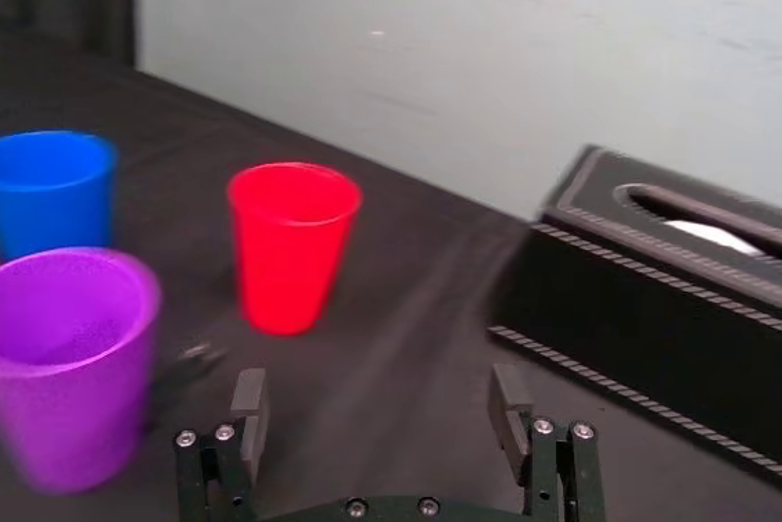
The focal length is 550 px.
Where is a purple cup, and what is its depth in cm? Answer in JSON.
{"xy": [47, 333], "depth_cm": 22.2}
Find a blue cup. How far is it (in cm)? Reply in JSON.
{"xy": [50, 167], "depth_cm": 30.5}
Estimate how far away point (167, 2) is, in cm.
93.4
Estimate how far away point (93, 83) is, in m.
0.573
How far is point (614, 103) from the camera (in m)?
0.658
